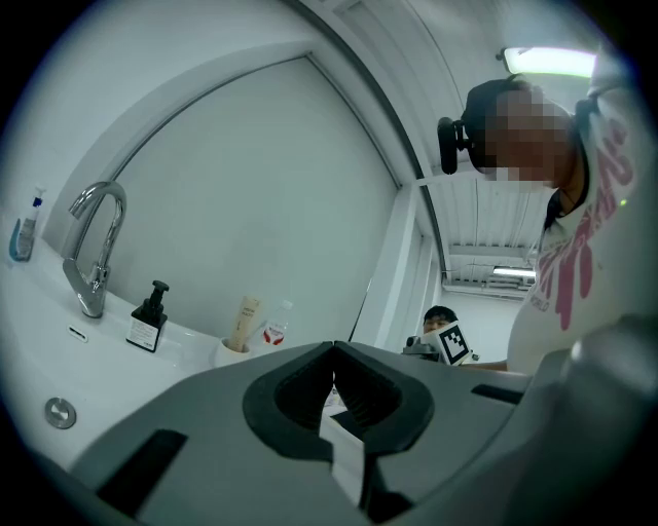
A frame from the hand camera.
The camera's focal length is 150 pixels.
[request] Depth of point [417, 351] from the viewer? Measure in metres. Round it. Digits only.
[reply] 0.2
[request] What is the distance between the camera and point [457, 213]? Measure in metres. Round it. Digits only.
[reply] 1.9
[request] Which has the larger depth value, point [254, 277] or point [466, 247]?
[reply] point [466, 247]
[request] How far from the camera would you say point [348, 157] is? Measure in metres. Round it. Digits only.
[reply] 1.0
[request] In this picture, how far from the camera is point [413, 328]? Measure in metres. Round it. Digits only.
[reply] 1.7
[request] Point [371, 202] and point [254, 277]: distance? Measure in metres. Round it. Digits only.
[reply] 1.1
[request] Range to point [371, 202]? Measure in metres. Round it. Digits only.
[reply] 1.2
